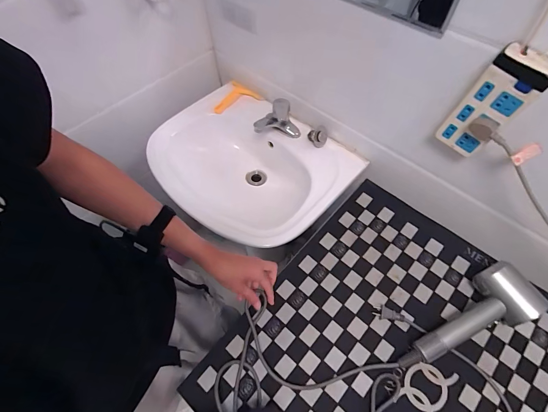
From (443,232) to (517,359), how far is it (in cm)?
25.8

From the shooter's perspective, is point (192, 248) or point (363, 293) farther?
point (363, 293)

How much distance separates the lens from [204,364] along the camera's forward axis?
0.56 meters

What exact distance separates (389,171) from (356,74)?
0.862ft

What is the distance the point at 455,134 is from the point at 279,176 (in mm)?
544

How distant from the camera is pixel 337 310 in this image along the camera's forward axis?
1.947 ft

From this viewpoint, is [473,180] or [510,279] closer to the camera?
[510,279]

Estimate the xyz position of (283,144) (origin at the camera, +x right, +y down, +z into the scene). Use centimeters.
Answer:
(2.8, -18.5, 91.3)

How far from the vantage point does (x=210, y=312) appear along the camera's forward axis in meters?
0.77

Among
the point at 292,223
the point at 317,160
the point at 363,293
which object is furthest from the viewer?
the point at 317,160

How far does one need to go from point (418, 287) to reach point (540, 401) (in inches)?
9.90

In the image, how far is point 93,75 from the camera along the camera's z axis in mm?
817

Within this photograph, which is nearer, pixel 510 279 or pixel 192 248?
pixel 192 248

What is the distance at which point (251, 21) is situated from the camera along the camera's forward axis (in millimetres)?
838

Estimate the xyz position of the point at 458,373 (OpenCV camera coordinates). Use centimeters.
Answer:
(32.9, 29.8, 53.5)

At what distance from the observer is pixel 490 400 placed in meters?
0.52

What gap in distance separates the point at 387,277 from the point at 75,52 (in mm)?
919

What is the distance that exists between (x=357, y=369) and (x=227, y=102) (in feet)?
2.75

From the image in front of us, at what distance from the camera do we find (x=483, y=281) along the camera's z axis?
1.844 feet

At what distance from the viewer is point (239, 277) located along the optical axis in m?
0.51

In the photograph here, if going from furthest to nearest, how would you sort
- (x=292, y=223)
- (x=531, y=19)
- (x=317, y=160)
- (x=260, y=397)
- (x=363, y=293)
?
(x=317, y=160), (x=292, y=223), (x=363, y=293), (x=260, y=397), (x=531, y=19)

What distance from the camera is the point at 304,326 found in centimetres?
58.2

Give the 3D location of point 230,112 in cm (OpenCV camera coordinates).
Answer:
(-14.6, -31.1, 100.2)
